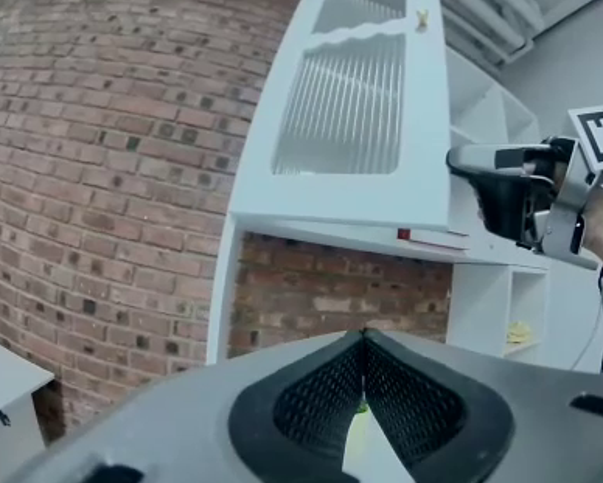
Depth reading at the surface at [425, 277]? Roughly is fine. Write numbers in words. Seventy-seven centimetres.
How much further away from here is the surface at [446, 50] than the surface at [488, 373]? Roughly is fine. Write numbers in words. Forty-three centimetres.
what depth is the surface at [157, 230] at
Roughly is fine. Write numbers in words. Sixty-one centimetres.
